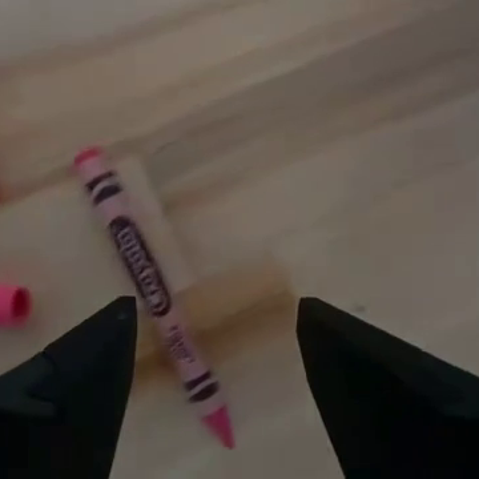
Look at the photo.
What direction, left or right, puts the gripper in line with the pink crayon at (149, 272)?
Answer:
From what I can see, left.
